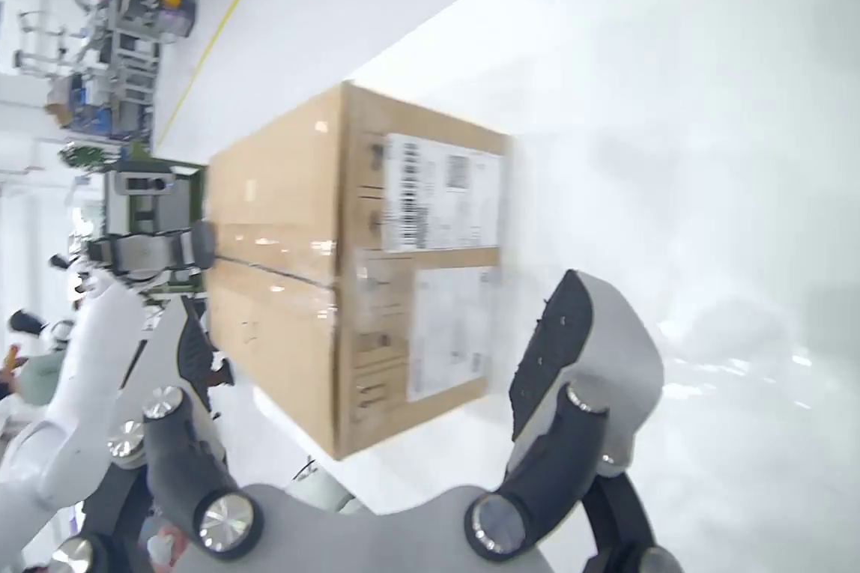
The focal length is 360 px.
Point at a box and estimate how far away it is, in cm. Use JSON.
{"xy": [422, 232], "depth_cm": 25.2}
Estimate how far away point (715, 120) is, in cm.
19.0
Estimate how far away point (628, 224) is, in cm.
23.2
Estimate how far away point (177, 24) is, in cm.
384.9
